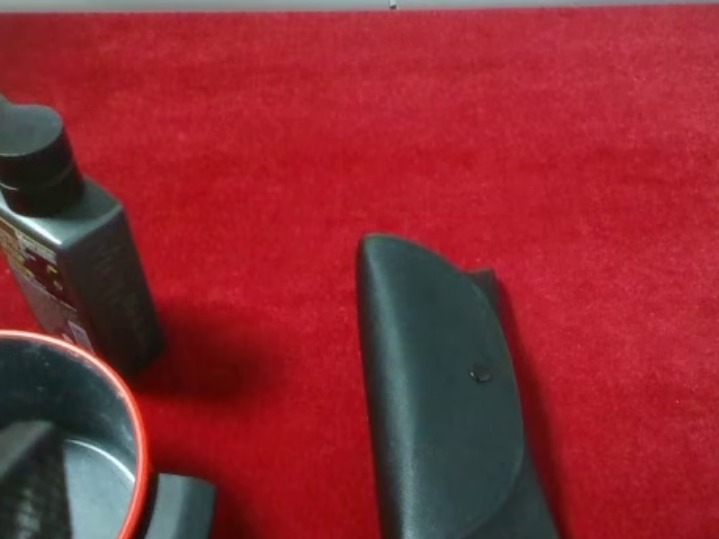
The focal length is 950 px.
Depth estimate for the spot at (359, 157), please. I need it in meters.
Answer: 0.562
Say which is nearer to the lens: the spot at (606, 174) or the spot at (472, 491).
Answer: spot at (472, 491)
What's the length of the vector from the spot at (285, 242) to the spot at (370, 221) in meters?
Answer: 0.048
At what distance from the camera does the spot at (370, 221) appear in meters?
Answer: 0.527
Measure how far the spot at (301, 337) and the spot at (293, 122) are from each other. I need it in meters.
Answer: 0.167
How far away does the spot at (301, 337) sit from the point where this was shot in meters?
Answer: 0.475
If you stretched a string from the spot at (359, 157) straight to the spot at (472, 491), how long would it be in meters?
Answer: 0.245
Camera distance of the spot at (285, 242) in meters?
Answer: 0.519
